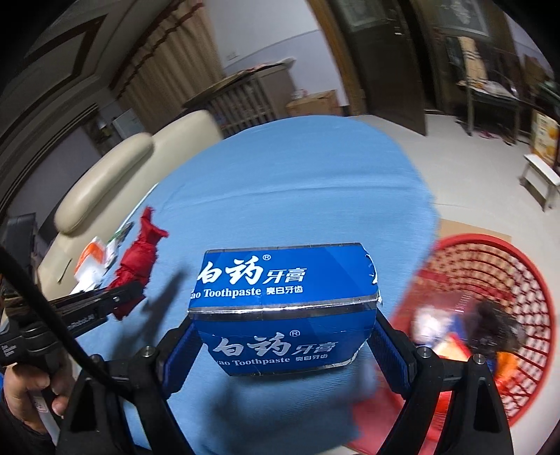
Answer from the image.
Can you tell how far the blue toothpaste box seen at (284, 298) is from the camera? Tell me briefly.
The depth is 89 mm.

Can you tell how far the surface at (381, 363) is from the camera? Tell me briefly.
The depth is 84 mm.

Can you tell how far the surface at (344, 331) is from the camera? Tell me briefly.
The depth is 93 mm.

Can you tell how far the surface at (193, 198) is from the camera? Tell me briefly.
The depth is 435 mm.

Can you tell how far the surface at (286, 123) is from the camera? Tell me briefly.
The depth is 571 mm.

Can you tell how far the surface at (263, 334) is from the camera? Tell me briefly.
The depth is 90 mm.

